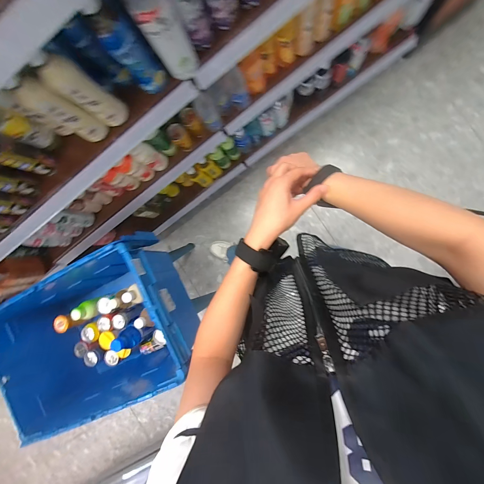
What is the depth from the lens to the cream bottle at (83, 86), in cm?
52.0
